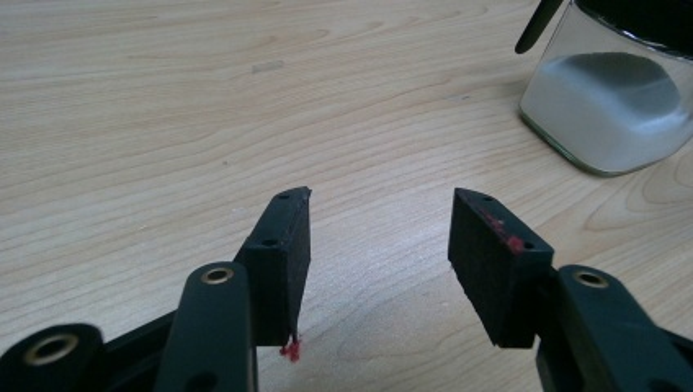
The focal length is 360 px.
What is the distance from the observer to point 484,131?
0.21m

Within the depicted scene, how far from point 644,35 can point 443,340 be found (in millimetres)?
172

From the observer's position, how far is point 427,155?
188 millimetres

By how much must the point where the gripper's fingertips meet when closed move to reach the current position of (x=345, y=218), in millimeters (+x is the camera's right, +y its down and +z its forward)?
(-10, 2, 43)

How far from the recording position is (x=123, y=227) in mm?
145

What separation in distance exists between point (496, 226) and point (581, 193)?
0.433 ft

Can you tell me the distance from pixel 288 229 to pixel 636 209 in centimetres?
18.4

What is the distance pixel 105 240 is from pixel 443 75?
0.719ft

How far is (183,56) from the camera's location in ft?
0.77

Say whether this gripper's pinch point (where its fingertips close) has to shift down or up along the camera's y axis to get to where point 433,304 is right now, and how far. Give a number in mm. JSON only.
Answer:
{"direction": "down", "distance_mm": 33}

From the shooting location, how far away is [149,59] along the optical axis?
230 millimetres

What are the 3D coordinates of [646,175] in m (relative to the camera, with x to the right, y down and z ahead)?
(0.163, -0.011, 0.192)

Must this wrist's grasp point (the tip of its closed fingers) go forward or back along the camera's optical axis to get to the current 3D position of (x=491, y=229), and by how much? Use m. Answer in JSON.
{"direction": "back", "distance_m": 0.035}

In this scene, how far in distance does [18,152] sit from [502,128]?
9.96 inches

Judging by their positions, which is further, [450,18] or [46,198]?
[450,18]

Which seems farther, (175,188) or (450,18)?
(450,18)

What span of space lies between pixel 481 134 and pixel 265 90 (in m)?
0.13

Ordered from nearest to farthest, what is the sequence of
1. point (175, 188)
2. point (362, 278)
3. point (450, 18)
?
point (362, 278) → point (175, 188) → point (450, 18)

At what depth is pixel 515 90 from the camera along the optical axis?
0.24 m

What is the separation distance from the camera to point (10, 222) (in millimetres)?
142

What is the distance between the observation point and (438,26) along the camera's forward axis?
0.981 feet

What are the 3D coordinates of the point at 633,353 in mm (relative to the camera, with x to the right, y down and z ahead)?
(39, 21, 47)

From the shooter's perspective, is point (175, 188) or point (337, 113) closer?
point (175, 188)

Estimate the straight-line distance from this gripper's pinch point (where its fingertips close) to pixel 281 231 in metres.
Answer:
0.04

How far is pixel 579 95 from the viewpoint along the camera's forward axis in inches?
7.38

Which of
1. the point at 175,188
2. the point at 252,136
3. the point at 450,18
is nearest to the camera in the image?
the point at 175,188

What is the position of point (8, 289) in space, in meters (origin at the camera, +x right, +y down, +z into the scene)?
(-0.119, 0.033, 0.125)
